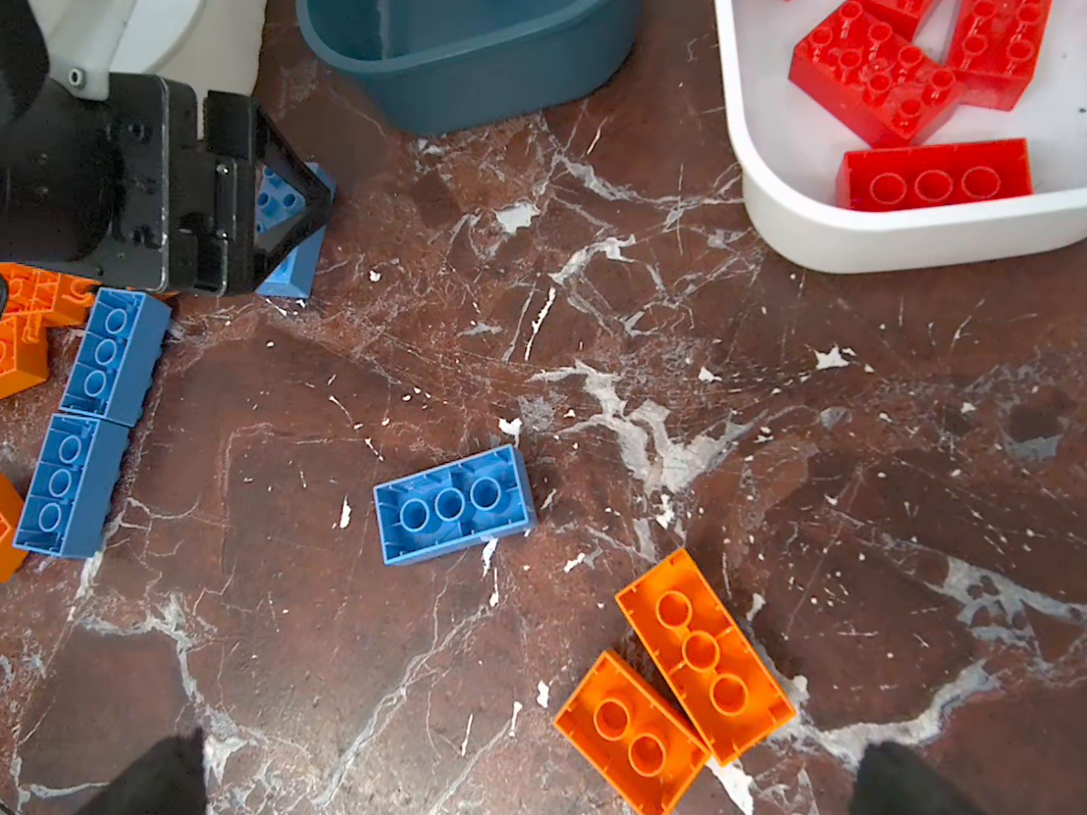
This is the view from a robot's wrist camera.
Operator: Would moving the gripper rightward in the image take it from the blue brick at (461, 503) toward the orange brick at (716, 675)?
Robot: yes
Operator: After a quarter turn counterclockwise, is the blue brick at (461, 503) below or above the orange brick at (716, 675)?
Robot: below
